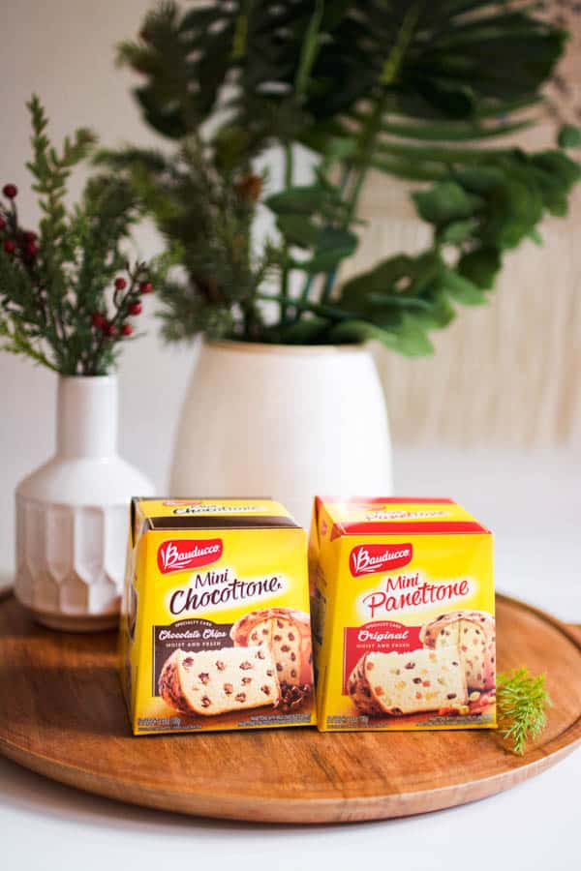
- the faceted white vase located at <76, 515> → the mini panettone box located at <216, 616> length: 5.5 inches
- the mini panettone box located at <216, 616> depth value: 27.2 inches
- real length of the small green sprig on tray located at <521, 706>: 1.7 inches
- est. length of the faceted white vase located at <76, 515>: 5.6 inches
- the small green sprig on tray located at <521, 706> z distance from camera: 28.0 inches
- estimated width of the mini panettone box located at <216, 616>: 3.6 inches
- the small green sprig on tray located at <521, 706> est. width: 1.1 inches
